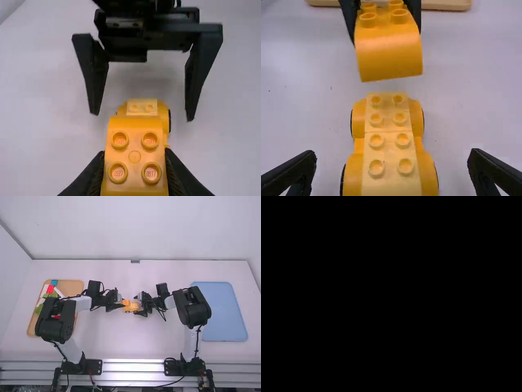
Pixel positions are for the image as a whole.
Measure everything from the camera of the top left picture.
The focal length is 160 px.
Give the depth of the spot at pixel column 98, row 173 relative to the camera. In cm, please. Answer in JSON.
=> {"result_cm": 6.9}
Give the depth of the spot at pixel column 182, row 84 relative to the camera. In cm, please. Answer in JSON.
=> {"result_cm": 22.6}
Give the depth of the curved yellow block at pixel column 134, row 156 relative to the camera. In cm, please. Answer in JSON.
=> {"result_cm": 8.2}
